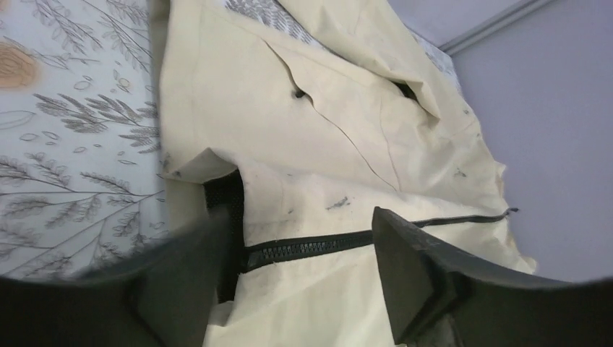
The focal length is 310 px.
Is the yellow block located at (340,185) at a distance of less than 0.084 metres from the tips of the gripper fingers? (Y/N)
I can't see the yellow block here.
